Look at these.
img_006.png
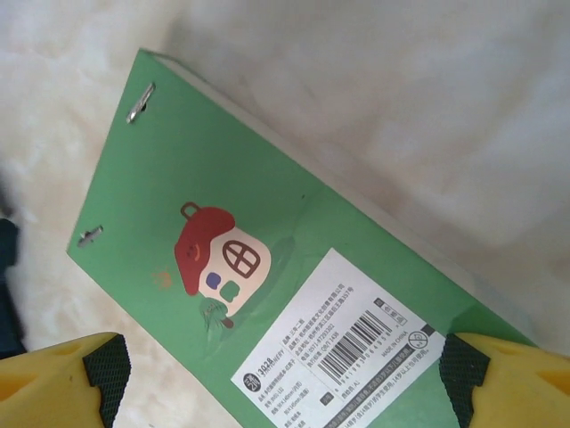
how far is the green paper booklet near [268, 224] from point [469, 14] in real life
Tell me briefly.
76 mm or so.
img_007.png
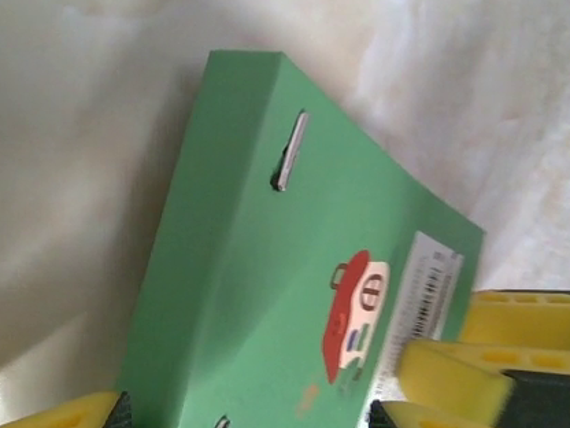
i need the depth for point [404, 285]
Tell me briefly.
About 161 mm.
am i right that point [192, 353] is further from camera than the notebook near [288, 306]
no
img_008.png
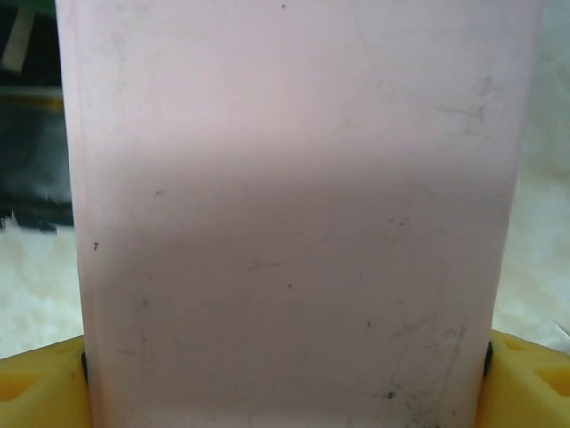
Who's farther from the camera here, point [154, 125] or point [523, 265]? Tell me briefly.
That's point [523, 265].
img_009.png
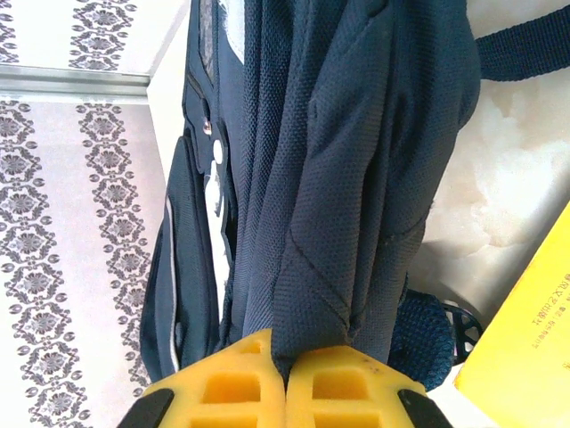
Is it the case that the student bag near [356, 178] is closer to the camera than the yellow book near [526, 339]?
yes
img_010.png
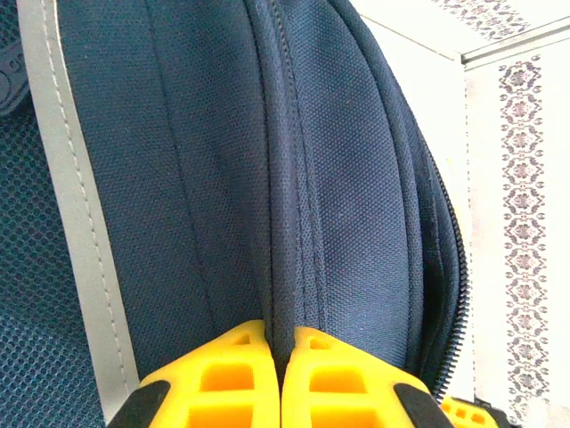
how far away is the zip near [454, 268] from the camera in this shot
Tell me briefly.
113 mm from the camera.
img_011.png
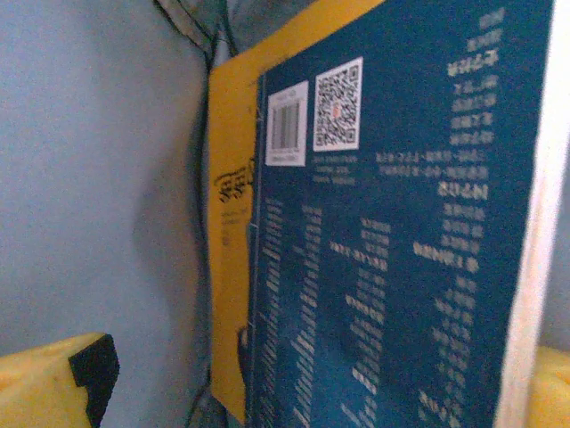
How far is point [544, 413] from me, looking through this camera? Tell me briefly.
Roughly 64 mm.
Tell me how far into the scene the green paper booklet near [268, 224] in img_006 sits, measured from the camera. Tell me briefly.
The depth is 107 mm.
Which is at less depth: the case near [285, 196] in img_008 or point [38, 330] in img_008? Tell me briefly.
the case near [285, 196] in img_008
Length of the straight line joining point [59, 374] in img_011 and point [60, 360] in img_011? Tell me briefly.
Around 3 mm.
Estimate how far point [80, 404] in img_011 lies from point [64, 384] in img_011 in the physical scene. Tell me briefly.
They're about 9 mm apart.
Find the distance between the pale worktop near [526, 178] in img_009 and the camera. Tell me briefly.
162 mm.
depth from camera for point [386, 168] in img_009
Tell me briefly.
The depth is 82 mm.
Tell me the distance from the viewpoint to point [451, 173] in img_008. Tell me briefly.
64 mm.
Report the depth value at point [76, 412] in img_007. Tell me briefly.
Close to 80 mm.
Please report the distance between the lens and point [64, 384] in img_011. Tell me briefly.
Estimated at 74 mm.
